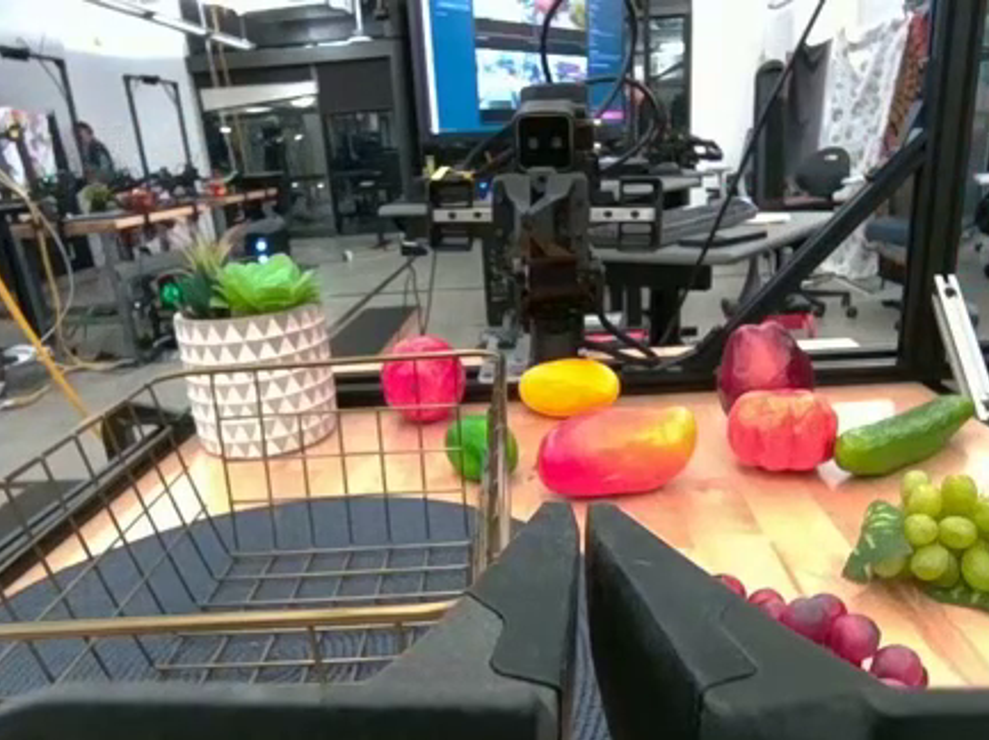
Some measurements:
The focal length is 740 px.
the basket at (266,569) left/right from fingers (centimetres; positive means left): 17
Up or down in image to aim the jaws at the basket at (266,569): down
forward gap from the fingertips along the gripper's axis to the basket at (266,569) (centimetres): 31
